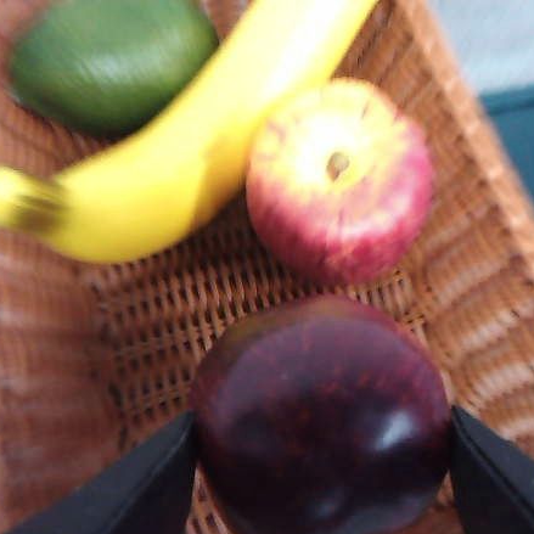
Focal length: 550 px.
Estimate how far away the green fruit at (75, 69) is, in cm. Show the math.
True size ~ 7.7 cm
Edges: (7, 69), (200, 69)
Apparent size = 200 - 7 = 193 px
Distance = focal length * true size / apparent size = 550 * 7.7 / 193 = 21.9 cm
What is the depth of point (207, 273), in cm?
24.0
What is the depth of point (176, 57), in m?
0.219
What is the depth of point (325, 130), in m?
0.192
